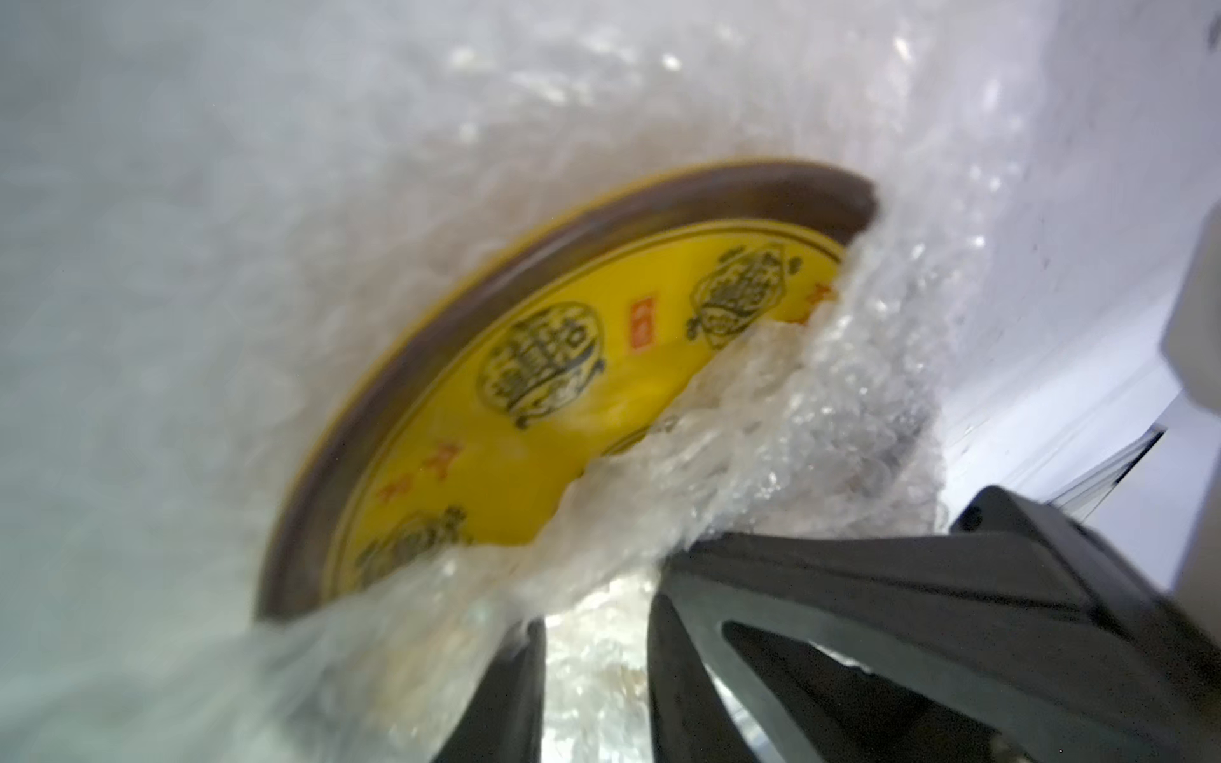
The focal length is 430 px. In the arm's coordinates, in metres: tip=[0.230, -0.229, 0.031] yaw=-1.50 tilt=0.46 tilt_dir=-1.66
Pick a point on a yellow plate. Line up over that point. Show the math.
Yellow plate: at (544, 367)
Where the gripper would land: (597, 602)
Offset right in the picture ≈ -0.007 m
Offset up in the picture ≈ 0.058 m
Picture right, in the arm's axes = (cos(yaw), sin(yaw)) = (cos(-1.50), sin(-1.50)) = (0.071, -0.997)
Picture up, in the arm's axes = (-sin(yaw), cos(yaw)) = (0.997, 0.071)
Move = offset right × picture right + offset up × picture up = -0.007 × (0.071, -0.997) + 0.058 × (0.997, 0.071) = (0.057, 0.011) m
New position = tip + move = (0.230, -0.229) + (0.057, 0.011) = (0.287, -0.218) m
Distance to move = √(0.057² + 0.011²) = 0.058 m
Lined up already (within 0.02 m)? 0.058 ≥ 0.02, so no
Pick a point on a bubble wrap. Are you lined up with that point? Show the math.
Bubble wrap: at (434, 133)
Where the gripper would land: (597, 602)
Offset right in the picture ≈ -0.017 m
Offset up in the picture ≈ 0.089 m
Picture right, in the arm's axes = (cos(yaw), sin(yaw)) = (cos(-1.50), sin(-1.50)) = (0.071, -0.997)
Picture up, in the arm's axes = (-sin(yaw), cos(yaw)) = (0.997, 0.071)
Move = offset right × picture right + offset up × picture up = -0.017 × (0.071, -0.997) + 0.089 × (0.997, 0.071) = (0.088, 0.023) m
New position = tip + move = (0.230, -0.229) + (0.088, 0.023) = (0.318, -0.206) m
Distance to move = √(0.088² + 0.023²) = 0.091 m
Lined up (within 0.02 m)? 0.091 ≥ 0.02, so no
